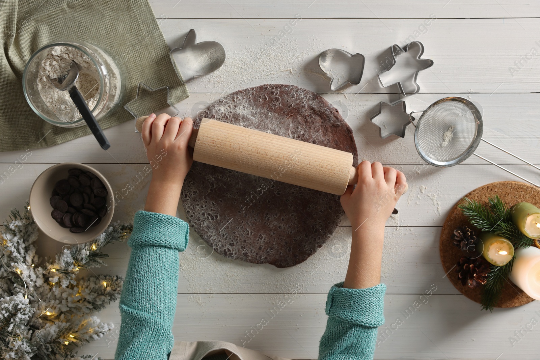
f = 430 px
**What's the range from the camera to the metal flour scoop?**
602 millimetres.

**For my lab report, what is the width of the rolling pin?**
60 millimetres.

**What is the true 3D distance from the glass bowl of flour near (87,82) to the metal flour scoop near (81,103)?**
91 millimetres.

**The beige ceramic bowl near (46,208): how wide?**
131 millimetres.

**width check, the glass bowl of flour near (87,82) vs 70 millimetres: is it wider**
Yes.

